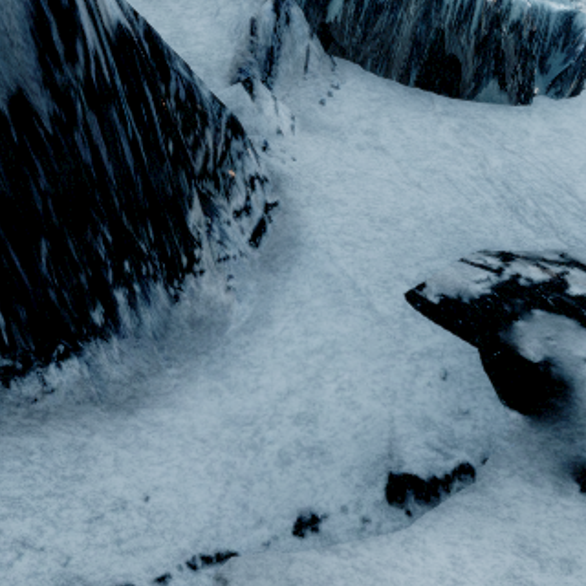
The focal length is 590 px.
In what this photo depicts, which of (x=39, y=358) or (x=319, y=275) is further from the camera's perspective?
(x=319, y=275)

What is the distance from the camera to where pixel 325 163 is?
6.55 m

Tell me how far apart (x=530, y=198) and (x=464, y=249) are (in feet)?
5.22

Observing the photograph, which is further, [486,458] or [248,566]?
[486,458]

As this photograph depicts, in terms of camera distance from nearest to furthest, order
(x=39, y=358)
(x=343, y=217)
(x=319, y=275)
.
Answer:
(x=39, y=358)
(x=319, y=275)
(x=343, y=217)

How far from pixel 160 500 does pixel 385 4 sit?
661 cm

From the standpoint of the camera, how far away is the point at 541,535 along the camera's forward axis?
3.77m

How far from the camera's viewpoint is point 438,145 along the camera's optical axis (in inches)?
295

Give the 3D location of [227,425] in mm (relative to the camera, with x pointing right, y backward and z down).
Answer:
(-496, -4242, 1004)

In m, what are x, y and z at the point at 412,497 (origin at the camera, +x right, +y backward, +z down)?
(0.81, -3.95, 1.42)

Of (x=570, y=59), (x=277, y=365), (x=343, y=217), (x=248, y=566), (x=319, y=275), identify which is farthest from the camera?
(x=570, y=59)

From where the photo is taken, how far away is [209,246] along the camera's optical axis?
16.8 ft

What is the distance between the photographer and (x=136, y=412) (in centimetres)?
418

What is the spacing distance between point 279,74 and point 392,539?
5802 mm

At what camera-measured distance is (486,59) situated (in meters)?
8.23

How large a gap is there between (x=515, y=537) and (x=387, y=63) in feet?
20.2

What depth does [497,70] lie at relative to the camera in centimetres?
836

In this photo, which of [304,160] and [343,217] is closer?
[343,217]

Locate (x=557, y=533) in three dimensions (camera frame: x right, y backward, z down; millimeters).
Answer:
(1694, -3774, 1575)

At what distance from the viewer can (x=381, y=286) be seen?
17.5ft

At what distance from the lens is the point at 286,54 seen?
25.1 feet

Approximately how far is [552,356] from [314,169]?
297 cm

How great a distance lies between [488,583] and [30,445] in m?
3.03
